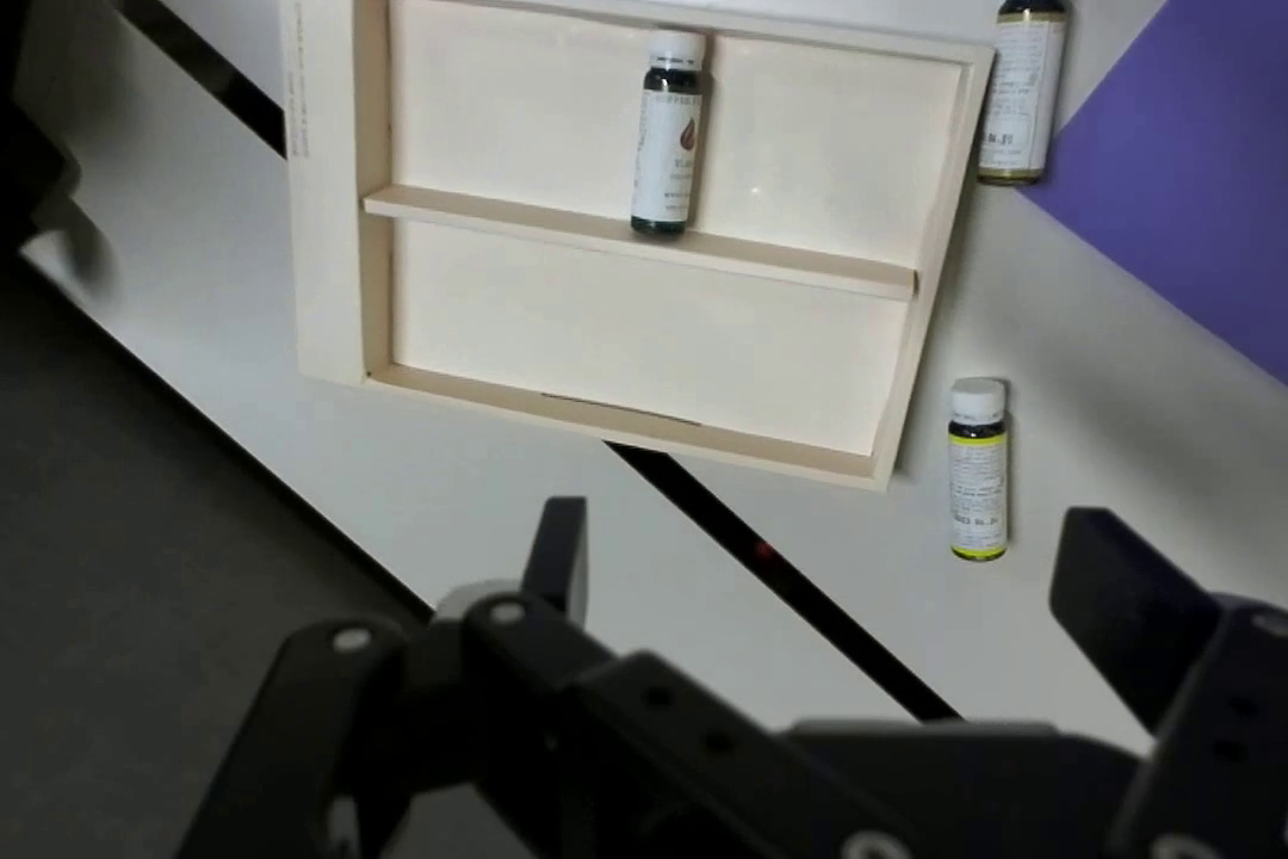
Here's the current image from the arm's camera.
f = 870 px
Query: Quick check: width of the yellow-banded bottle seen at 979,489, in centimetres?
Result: 2.4 cm.
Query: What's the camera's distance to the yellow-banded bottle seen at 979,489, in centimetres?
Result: 37.4 cm.
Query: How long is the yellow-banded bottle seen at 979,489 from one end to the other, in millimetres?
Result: 81 mm.
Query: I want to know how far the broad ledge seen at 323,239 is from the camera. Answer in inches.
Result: 15.8 in.
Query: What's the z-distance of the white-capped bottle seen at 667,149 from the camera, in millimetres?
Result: 352 mm.
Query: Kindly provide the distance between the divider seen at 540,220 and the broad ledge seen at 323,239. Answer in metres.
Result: 0.103 m.
